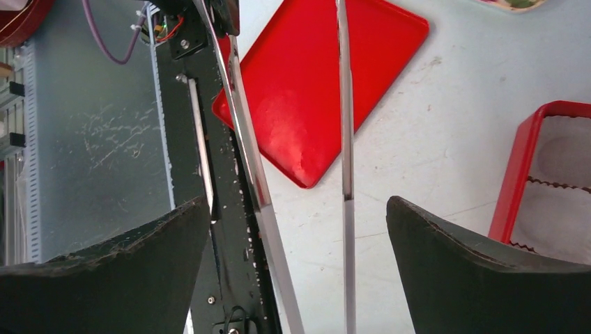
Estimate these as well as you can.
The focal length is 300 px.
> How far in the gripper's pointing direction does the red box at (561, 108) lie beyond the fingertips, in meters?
0.120 m
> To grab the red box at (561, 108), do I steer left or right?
right
